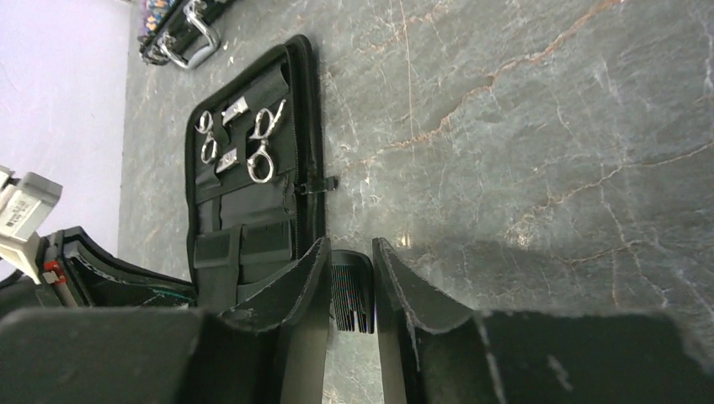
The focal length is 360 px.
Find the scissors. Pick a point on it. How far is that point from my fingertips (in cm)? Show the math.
Where the fingertips would meet: pixel (352, 245), depth ≈ 14.9 cm
Scissors: pixel (258, 135), depth ≈ 27.3 cm
Ahead = object depth - fingertip depth = 27.3 - 14.9 = 12.4 cm
Right of the fingertips ≈ -7.1 cm
Down from the fingertips ≈ -6.8 cm
Straight-line distance = √(ahead² + right² + down²) = √(12.4² + (-7.1)² + (-6.8)²) = 15.8 cm
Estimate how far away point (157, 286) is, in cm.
33.8
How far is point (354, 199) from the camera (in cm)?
21.2
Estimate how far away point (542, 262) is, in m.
0.134
